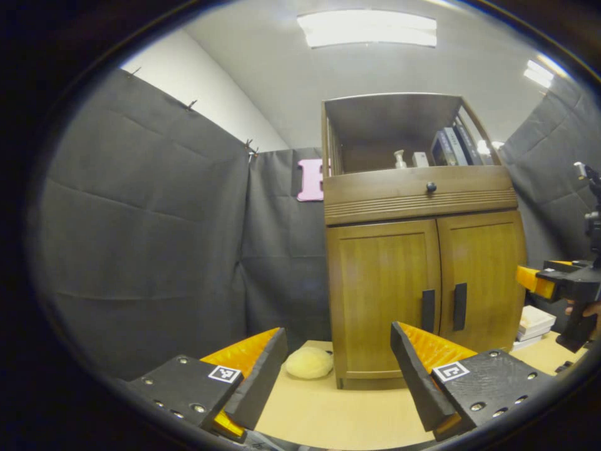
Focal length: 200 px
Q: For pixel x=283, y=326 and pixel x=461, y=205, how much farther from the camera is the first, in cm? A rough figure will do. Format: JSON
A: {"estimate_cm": 69}
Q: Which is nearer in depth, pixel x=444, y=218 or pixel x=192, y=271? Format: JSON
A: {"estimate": "pixel x=444, y=218"}
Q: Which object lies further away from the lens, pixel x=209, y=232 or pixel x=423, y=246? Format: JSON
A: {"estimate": "pixel x=209, y=232"}
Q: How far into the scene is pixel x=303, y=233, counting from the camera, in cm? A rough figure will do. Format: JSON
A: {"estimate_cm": 112}
